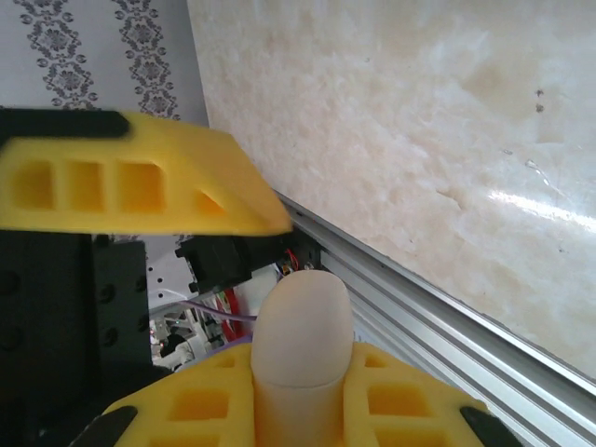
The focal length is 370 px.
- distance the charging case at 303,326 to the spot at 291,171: 15.7in.
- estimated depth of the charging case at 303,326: 3.1in.
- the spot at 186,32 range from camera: 26.3in.
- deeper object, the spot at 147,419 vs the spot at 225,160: The spot at 225,160.
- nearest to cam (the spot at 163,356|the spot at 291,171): The spot at 291,171.
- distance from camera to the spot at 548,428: 10.2in.
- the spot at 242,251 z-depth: 19.6in.
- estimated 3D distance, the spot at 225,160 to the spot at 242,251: 16.4in.
